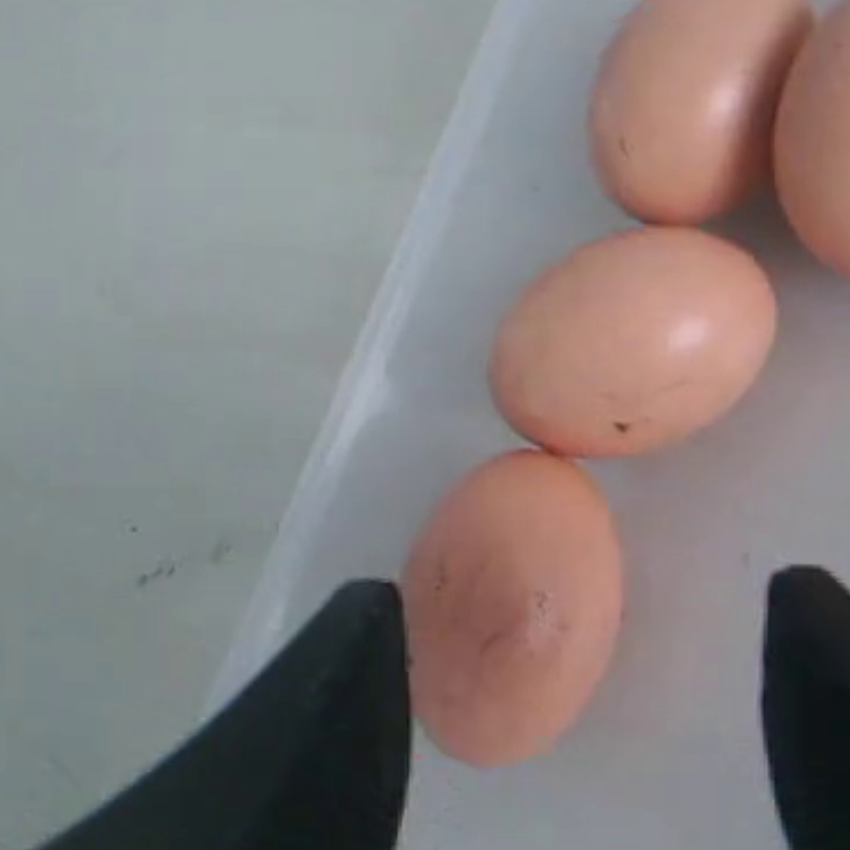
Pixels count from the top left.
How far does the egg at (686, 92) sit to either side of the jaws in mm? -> 21 millimeters to the right
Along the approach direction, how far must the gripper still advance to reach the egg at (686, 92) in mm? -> 105 millimeters
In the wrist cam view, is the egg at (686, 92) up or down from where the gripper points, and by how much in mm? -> 45 millimeters up
